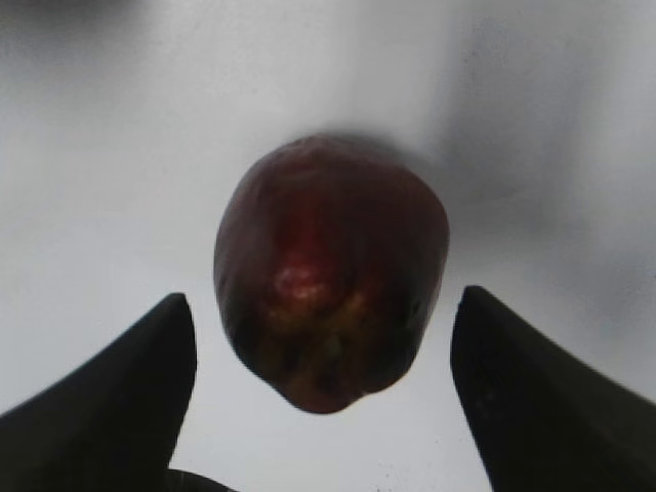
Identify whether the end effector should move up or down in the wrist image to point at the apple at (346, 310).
up
